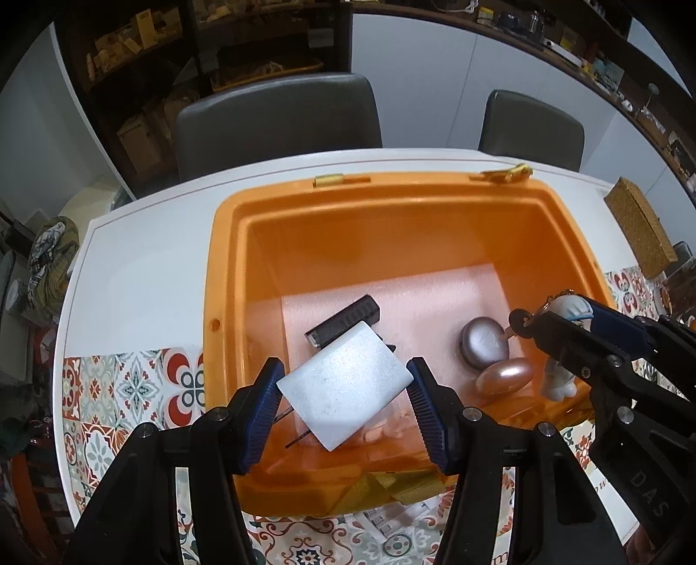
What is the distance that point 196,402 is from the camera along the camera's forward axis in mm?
240

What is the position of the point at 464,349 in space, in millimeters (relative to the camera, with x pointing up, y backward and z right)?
(-53, -240, 117)

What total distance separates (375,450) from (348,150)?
0.43 metres

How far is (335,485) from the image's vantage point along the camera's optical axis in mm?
96

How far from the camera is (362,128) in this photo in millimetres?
426

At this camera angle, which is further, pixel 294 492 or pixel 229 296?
pixel 229 296

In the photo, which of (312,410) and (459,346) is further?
(459,346)

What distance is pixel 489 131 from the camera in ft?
1.31

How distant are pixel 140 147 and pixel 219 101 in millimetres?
675

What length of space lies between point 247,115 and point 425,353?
46.0 cm

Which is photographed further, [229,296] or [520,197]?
[520,197]

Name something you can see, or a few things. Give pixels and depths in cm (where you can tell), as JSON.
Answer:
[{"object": "black clip", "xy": [344, 324]}, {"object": "white USB charger", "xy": [346, 393], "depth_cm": 9.7}]

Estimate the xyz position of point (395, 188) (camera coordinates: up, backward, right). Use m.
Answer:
(0.076, -0.176, 0.036)

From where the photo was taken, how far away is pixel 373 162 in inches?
15.67

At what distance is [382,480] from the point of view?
87 mm

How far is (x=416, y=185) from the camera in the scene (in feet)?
0.58

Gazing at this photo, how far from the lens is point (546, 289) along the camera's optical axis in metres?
0.21

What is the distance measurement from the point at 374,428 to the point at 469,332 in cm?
13.0
